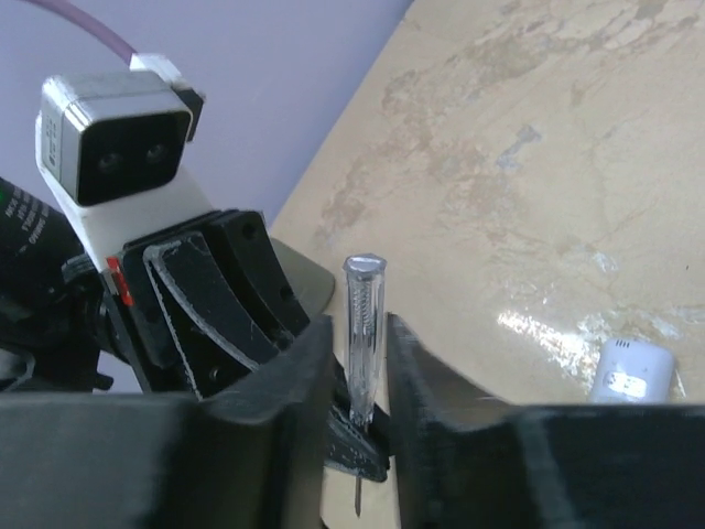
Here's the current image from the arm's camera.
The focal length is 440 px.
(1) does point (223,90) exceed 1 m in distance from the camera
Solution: No
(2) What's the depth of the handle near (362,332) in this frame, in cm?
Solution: 13.7 cm
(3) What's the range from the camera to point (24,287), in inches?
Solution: 7.8 in
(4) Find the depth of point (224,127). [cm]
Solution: 64.7 cm
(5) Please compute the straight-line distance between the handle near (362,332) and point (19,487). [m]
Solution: 0.110 m
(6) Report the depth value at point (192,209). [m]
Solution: 0.189 m
